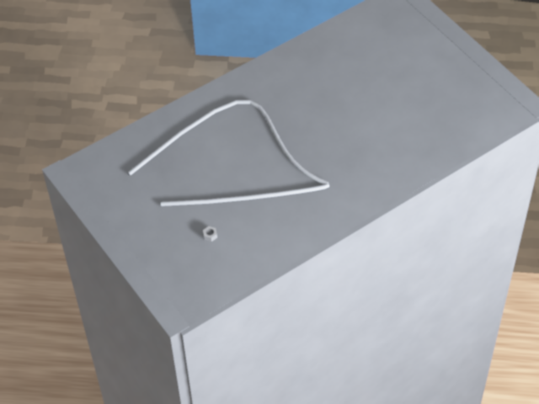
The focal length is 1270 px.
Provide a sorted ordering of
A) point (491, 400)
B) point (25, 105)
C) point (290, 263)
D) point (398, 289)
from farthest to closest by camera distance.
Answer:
1. point (25, 105)
2. point (491, 400)
3. point (398, 289)
4. point (290, 263)

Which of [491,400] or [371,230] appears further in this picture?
[491,400]

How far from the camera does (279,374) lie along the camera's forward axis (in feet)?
3.426

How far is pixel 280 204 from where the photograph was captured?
97.1 cm

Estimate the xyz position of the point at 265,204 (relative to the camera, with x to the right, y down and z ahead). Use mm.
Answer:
(-3, 2, 971)

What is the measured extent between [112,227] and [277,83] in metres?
0.191

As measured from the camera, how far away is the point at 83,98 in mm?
2804

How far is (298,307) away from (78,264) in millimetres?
199

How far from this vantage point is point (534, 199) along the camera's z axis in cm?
261.2

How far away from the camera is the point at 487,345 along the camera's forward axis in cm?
129.8

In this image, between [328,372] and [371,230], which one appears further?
[328,372]

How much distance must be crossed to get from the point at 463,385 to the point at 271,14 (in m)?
1.543

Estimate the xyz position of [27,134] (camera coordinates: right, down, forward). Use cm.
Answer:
(-52.3, -14.6, 274.5)

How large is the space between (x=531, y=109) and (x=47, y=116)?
1.888 metres

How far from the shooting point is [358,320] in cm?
106.6

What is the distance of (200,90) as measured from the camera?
1043mm

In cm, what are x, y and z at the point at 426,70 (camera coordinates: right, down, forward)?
(13.0, -10.9, 105.1)

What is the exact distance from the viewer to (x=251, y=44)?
111.27 inches

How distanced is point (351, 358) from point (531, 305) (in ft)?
1.948

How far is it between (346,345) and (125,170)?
0.817 feet

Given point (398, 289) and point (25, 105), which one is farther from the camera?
point (25, 105)

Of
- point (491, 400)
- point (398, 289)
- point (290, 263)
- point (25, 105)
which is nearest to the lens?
point (290, 263)

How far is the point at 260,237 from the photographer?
37.53 inches
